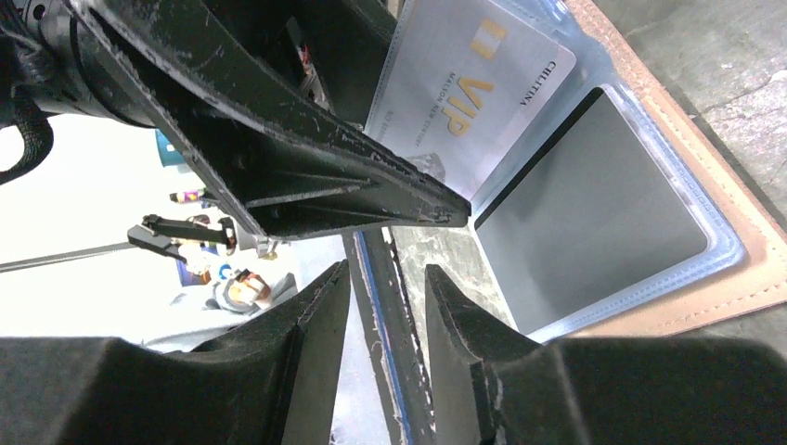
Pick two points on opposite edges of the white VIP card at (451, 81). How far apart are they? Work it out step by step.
Real size ≈ 5.8 cm
Edge pixels: (391, 44), (525, 128)
Apparent size = √((525 - 391)² + (128 - 44)²) = 158 px
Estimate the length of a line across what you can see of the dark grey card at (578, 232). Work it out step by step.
Real size ≈ 5.2 cm
Edge pixels: (530, 162), (618, 290)
Apparent size = √((618 - 530)² + (290 - 162)²) = 155 px
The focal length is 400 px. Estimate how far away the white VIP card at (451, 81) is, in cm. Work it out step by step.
Distance from the camera = focal length × real size / apparent size = 400 × 5.8 / 158 = 14.7 cm
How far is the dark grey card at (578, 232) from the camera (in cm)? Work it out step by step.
Distance from the camera = focal length × real size / apparent size = 400 × 5.2 / 155 = 13.4 cm
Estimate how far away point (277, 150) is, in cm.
13.5
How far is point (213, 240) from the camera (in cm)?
99.8
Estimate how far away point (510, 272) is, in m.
0.17
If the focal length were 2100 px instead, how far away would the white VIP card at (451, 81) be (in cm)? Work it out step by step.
Distance from the camera = focal length × real size / apparent size = 2100 × 5.8 / 158 = 77.1 cm
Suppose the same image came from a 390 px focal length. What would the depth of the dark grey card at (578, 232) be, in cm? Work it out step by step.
Distance from the camera = focal length × real size / apparent size = 390 × 5.2 / 155 = 13.1 cm
